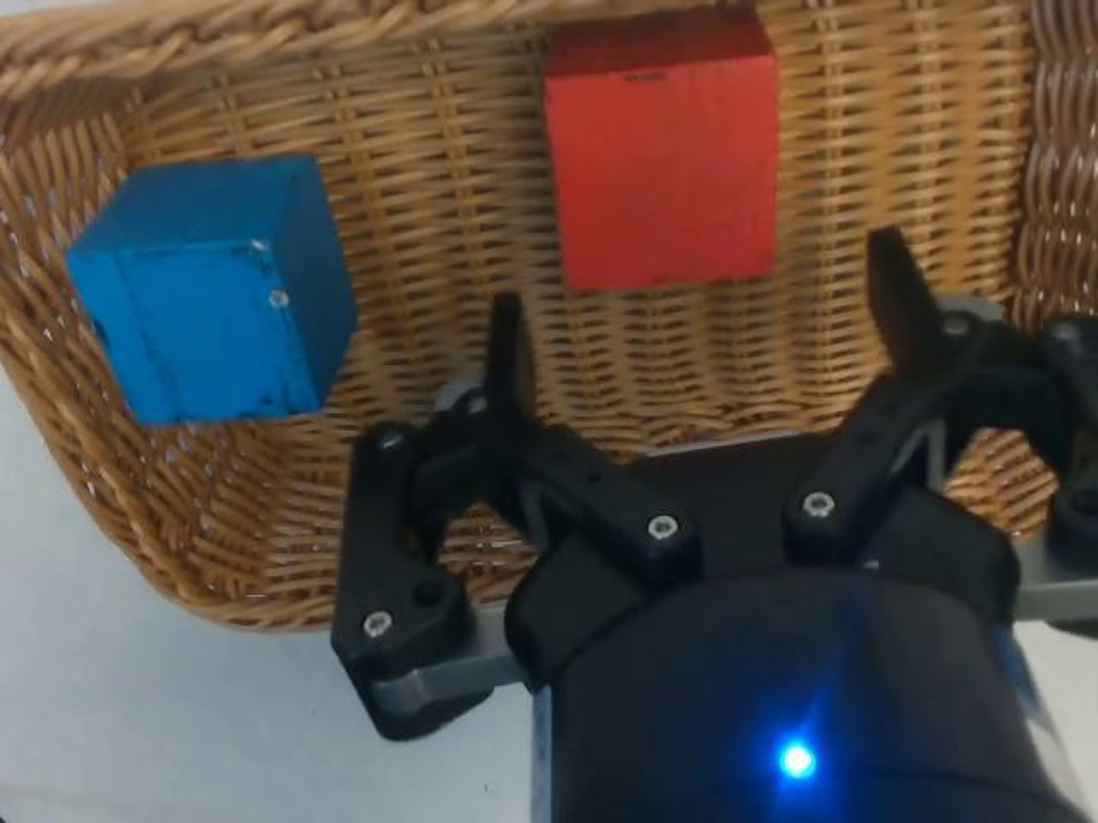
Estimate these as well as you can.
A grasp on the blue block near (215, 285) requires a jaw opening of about 6.8 cm.
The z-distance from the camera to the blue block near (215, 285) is 24.1 cm.
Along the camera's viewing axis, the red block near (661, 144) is 22.6 cm out.
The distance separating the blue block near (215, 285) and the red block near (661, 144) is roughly 10.6 cm.
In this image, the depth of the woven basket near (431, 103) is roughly 27.3 cm.
